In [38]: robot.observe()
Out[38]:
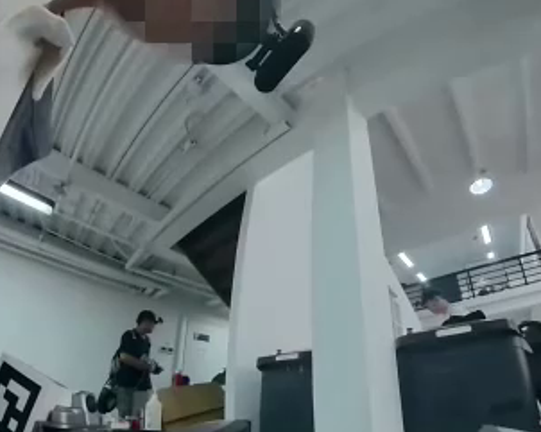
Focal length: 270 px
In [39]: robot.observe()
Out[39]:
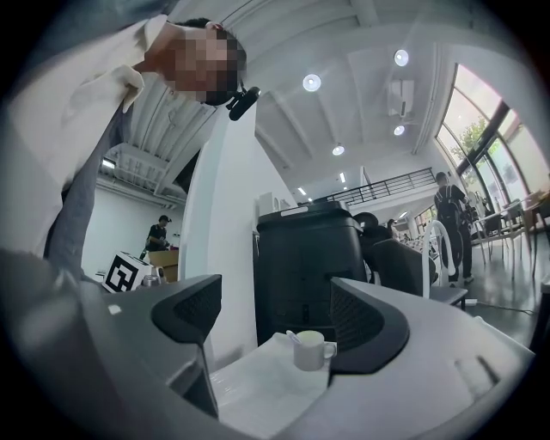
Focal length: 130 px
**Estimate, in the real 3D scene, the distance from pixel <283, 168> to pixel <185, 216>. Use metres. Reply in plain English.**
It's about 5.88 meters.

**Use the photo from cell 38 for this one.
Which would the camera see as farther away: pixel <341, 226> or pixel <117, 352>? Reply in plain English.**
It's pixel <117, 352>.

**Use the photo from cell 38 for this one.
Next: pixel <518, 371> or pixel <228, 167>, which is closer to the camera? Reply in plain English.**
pixel <518, 371>

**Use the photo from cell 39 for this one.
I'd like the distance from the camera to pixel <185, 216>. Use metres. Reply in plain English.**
Somewhere near 1.23 meters.

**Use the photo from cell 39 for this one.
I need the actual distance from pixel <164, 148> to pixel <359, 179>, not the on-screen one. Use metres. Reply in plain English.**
That's roughly 7.08 meters.

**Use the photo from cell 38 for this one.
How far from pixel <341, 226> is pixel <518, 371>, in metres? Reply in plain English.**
Looks like 0.85 meters.

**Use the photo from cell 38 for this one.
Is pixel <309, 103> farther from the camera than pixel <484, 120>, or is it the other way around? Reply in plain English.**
I'd go with pixel <484, 120>.

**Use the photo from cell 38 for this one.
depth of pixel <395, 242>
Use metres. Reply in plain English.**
The depth is 6.39 meters.

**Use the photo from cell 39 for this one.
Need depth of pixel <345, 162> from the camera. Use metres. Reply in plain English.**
5.17 meters or so.

